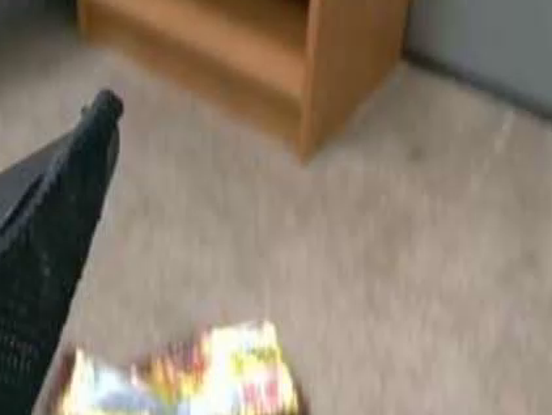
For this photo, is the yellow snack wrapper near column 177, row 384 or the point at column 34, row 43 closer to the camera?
the yellow snack wrapper near column 177, row 384
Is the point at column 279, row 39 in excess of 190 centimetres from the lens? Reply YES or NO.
NO
